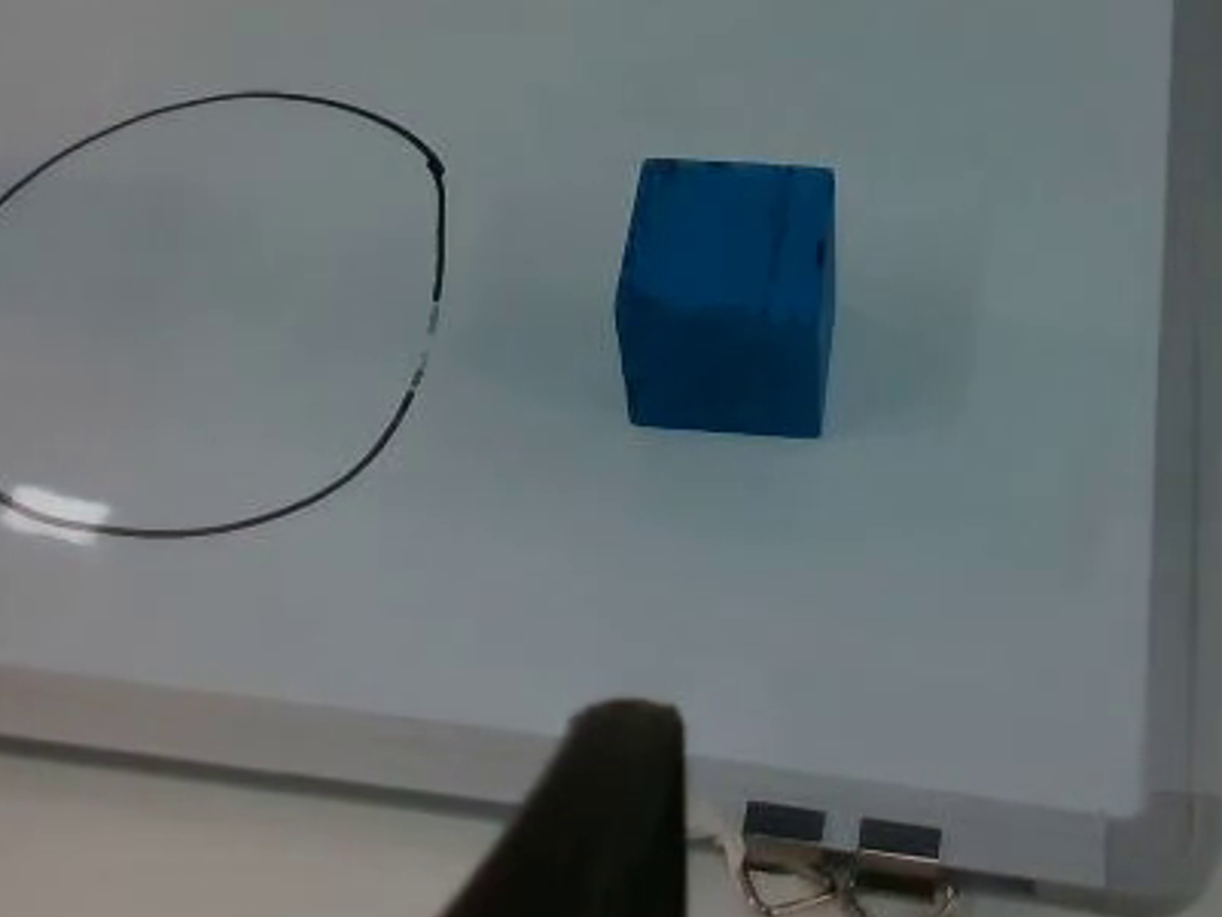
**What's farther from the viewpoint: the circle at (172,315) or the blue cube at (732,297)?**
The circle

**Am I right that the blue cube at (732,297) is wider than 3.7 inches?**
No

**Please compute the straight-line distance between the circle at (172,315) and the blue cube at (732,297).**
16.7 centimeters

